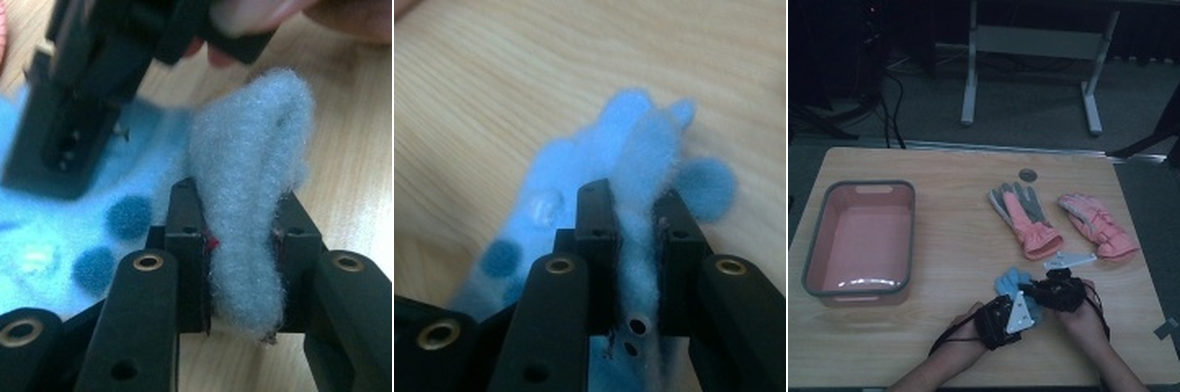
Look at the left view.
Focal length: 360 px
* **camera depth of the fuzzy blue knitted glove near column 12, row 221:** 4.4 in.
* **camera depth of point column 159, row 108:** 5.0 in.
* **camera depth of point column 44, row 284:** 3.8 in.
* **camera depth of point column 353, row 219:** 4.6 in.
* **camera depth of point column 18, row 116:** 4.2 in.
* **camera depth of point column 182, row 167:** 4.2 in.
